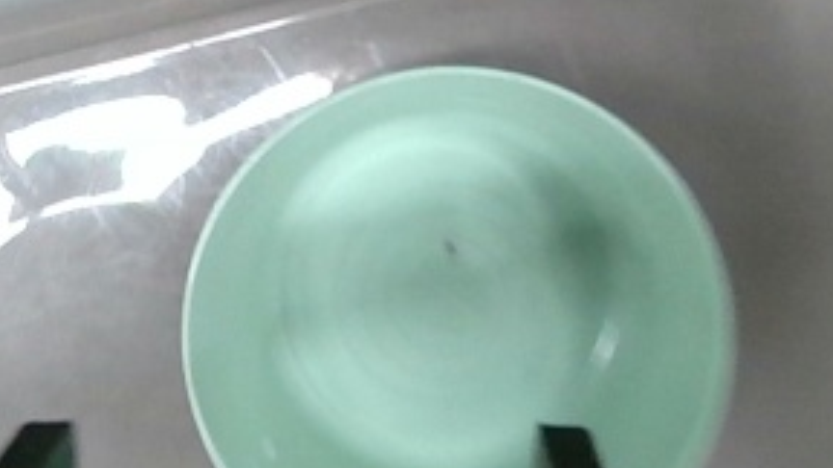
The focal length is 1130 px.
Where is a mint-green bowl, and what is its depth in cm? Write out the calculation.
Pixel: (452, 264)
Endpoints: (218, 464), (691, 202)
Span in the image = sqrt((691 - 218)**2 + (464 - 202)**2) = 541 px
True span ~ 12.7 cm
Distance = focal length * true span / span in the image = 1130 * 12.7 / 541 = 26.5 cm
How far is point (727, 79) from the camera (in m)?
0.29
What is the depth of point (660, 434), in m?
0.26
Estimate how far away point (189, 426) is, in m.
0.30
